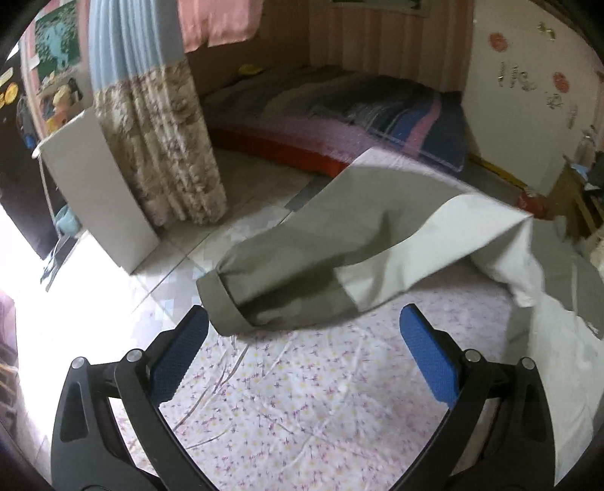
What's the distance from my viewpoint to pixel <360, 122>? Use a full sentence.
From where the picture was taken, pixel <360, 122> is about 113.4 cm away.
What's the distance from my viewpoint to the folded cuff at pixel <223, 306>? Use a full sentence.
From where the picture was taken, the folded cuff at pixel <223, 306> is about 19.9 cm away.
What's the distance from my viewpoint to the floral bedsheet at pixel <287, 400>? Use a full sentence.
From where the picture was taken, the floral bedsheet at pixel <287, 400> is about 17.9 cm away.
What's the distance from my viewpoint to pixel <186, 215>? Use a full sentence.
From where the picture was taken, pixel <186, 215> is about 131.8 cm away.
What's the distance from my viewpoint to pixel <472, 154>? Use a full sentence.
From where the picture was taken, pixel <472, 154> is about 188.0 cm away.
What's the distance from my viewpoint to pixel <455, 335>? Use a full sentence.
From where the picture was taken, pixel <455, 335> is about 20.8 cm away.
